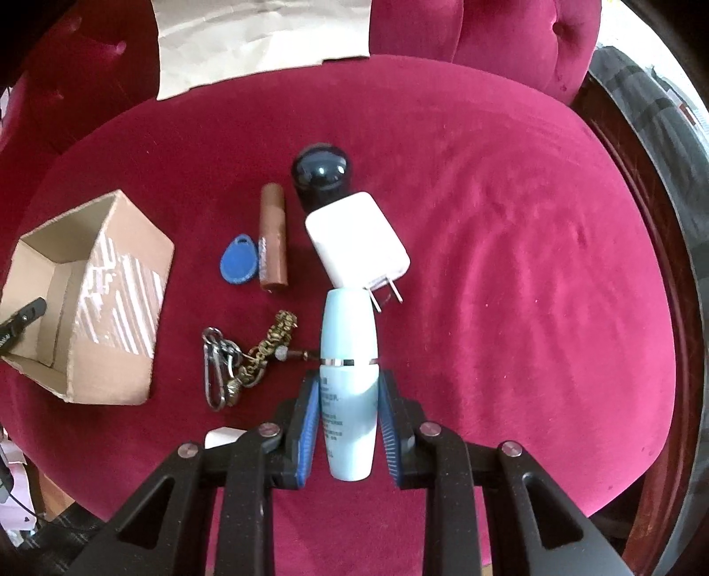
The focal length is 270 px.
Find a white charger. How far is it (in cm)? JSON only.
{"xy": [356, 243], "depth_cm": 14.4}
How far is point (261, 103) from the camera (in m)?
0.22
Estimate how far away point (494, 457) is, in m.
0.07
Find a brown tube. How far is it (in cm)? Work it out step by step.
Position in the image: (273, 239)
Opposite edges: (259, 236), (286, 235)
Apparent size = sqrt((286 - 259)**2 + (236 - 235)**2) = 27 px
Real size ~ 1.7 cm
Depth = focal length * real size / apparent size = 270 * 1.7 / 27 = 17.0 cm
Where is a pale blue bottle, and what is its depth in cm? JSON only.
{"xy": [349, 336], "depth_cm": 11.0}
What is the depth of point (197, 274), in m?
0.17
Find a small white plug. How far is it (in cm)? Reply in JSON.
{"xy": [222, 436], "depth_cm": 11.6}
